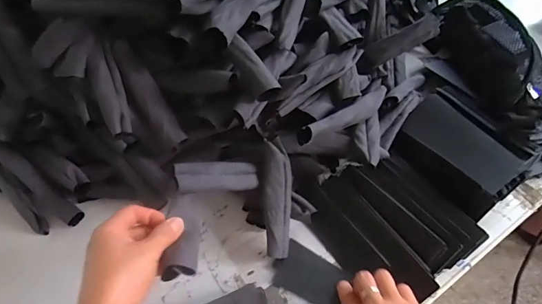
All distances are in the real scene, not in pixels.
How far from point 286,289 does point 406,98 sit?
30.7cm

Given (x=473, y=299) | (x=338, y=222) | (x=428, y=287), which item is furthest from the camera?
(x=473, y=299)

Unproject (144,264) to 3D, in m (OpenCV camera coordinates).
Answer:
(-0.111, 0.099, 0.351)

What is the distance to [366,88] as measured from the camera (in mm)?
596

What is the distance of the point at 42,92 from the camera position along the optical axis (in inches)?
19.59

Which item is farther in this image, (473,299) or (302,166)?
(473,299)

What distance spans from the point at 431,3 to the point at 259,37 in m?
0.445

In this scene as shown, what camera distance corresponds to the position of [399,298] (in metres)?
0.402

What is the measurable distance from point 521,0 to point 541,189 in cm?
53.5

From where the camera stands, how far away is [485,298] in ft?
3.989

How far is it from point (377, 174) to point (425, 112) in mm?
120

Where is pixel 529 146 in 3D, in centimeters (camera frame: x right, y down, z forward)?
(33.9, -0.8, 52.6)

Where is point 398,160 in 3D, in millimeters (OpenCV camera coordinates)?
(172, 12, 543)

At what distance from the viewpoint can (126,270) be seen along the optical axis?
1.109 ft

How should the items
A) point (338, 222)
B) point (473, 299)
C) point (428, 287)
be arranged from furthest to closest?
point (473, 299) → point (338, 222) → point (428, 287)

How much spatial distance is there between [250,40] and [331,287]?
308 millimetres

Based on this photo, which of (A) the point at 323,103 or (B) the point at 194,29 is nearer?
(B) the point at 194,29

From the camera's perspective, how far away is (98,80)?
1.559ft

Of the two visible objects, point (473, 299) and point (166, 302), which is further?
point (473, 299)

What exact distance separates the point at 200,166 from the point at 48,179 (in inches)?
9.08

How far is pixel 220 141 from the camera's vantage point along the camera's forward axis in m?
0.535

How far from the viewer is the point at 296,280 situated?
48.1 centimetres

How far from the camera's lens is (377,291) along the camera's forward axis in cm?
41.1
